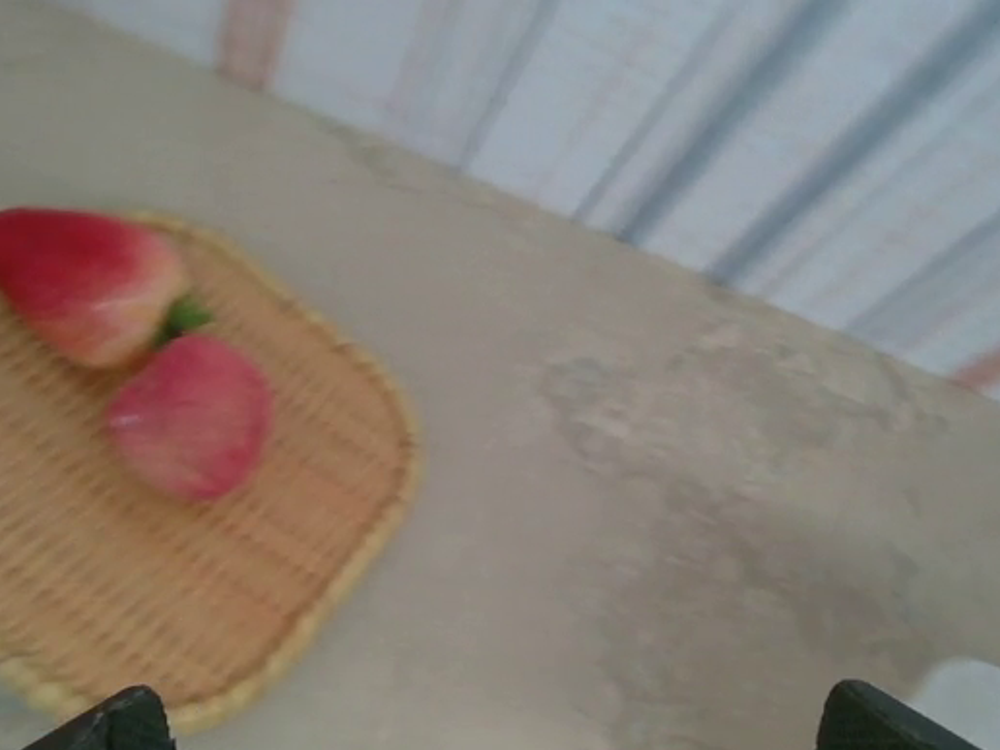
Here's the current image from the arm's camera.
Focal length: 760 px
Does the right side of the frame lie nearer to the pink-red peach than the left side does?

No

If I poke the red strawberry near <76, 283> on its left side, will it slide toward the centre of the photo?

Yes

